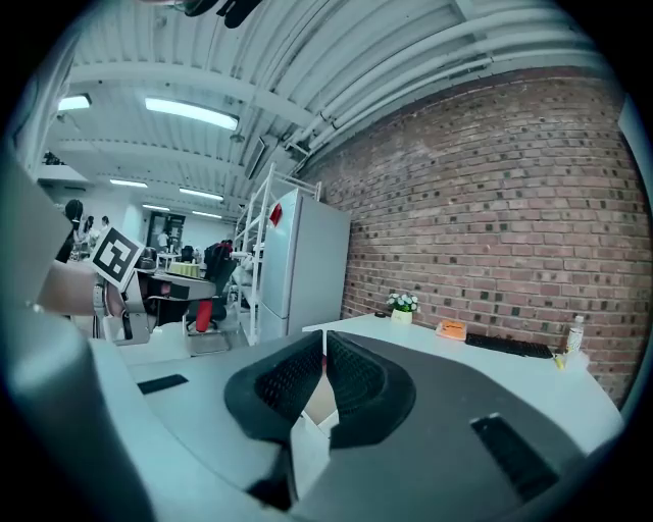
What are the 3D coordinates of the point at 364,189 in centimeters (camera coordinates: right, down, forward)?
(33.7, -61.3, 128.6)

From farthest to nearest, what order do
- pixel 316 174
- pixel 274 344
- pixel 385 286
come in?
pixel 316 174, pixel 385 286, pixel 274 344

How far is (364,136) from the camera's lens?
4.358 ft

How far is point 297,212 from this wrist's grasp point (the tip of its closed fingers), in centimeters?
93.5

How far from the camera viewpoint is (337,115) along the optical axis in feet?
4.143

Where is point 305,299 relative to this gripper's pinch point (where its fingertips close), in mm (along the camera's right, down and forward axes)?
(-137, 227, 926)

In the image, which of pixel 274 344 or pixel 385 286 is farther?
pixel 385 286

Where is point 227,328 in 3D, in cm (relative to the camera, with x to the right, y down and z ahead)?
(-138.4, 98.2, 183.2)

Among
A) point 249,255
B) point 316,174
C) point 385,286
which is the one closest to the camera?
point 385,286

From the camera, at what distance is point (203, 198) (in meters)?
3.552

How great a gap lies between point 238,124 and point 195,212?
371.7 cm

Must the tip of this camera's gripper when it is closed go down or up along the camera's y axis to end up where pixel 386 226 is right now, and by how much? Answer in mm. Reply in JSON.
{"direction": "up", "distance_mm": 286}

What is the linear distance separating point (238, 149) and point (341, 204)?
2339 mm

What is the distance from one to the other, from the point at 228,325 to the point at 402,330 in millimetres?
2262

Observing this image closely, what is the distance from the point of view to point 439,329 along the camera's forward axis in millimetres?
658

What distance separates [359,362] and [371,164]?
1521 millimetres

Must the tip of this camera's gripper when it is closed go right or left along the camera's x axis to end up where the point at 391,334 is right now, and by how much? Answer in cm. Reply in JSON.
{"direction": "right", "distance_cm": 32.4}

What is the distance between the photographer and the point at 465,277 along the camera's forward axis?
2.159ft

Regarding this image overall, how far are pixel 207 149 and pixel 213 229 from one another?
2585 millimetres

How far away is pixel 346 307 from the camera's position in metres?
1.314

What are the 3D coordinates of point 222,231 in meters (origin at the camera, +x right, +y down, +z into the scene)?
(-3.202, -0.815, 4.243)

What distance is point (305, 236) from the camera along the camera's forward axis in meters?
1.007

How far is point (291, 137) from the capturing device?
1.776 meters

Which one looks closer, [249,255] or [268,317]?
[268,317]

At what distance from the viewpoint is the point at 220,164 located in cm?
253.2

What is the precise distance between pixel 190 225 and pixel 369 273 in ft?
16.662
